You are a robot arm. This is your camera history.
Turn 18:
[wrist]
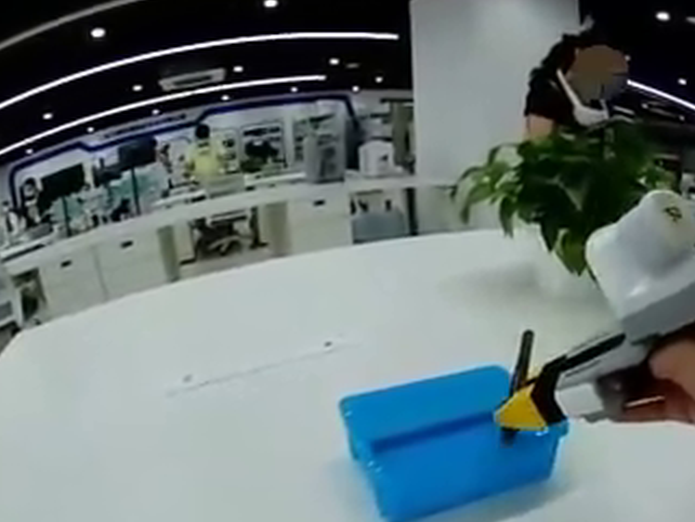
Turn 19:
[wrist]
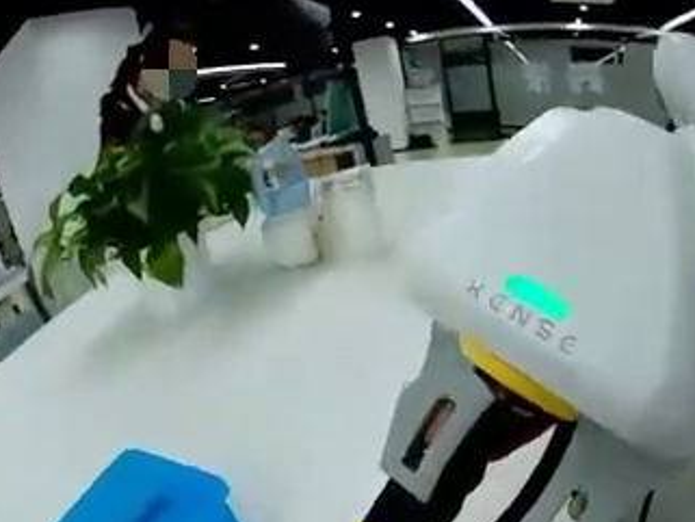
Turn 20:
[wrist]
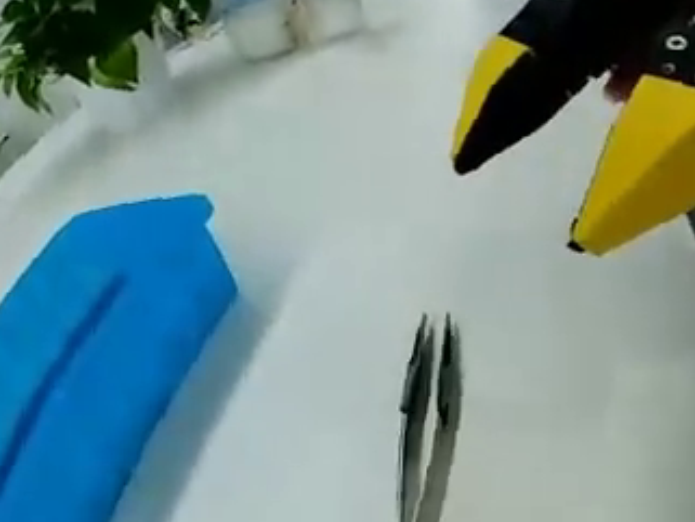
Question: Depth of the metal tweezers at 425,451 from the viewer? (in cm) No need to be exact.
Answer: I'd estimate 14 cm.

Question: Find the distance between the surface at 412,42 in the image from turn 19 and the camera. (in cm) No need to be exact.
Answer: That's 518 cm.

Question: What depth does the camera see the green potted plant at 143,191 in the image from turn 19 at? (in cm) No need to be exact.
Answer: I'd say 57 cm.

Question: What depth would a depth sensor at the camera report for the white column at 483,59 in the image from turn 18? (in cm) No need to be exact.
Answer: Its depth is about 282 cm.

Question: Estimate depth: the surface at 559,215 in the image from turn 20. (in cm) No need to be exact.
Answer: It's 22 cm away.

